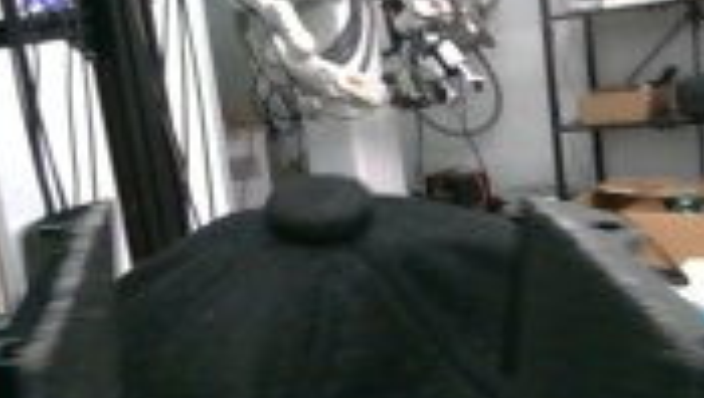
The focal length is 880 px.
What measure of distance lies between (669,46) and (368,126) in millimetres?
1063

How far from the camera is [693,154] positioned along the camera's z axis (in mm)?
3092

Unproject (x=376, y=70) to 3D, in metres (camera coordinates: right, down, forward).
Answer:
(0.068, -0.422, 2.945)

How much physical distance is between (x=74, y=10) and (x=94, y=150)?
222mm

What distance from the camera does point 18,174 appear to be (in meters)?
1.684

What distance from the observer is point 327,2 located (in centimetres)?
293.6

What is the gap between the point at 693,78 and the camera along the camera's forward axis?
2.875 m

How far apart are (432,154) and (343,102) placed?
0.880 metres

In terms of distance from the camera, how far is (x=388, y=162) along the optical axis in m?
3.145

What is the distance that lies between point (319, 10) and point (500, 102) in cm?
85.9

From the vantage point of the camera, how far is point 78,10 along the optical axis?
4.153 feet

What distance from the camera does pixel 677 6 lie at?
3.120m

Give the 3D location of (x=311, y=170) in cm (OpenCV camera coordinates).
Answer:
(-14.9, -9.6, 305.9)

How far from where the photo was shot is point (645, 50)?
126.56 inches

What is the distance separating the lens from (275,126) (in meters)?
3.087

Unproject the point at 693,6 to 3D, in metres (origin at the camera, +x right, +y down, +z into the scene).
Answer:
(1.110, -0.634, 3.093)
